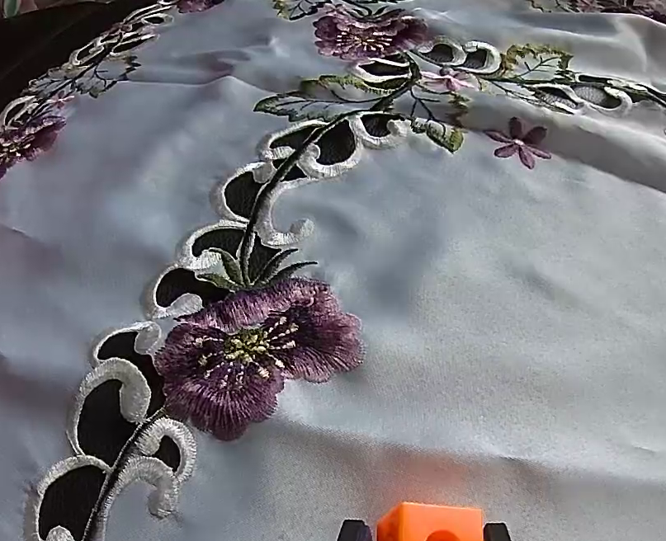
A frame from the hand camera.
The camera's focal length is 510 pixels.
Please determine how far apart pixel <570, 27> and pixel <547, 43> are.
a) 32 millimetres
b) 21 millimetres
c) 49 millimetres
c) 49 millimetres
Give the depth of pixel <570, 27> relative to the camera.
a) 721 millimetres
b) 187 millimetres
c) 293 millimetres
d) 460 millimetres
c) 293 millimetres
What distance is pixel <383, 83> from the camera at?
a) 1136 millimetres
b) 517 millimetres
c) 236 millimetres
d) 2495 millimetres
c) 236 millimetres
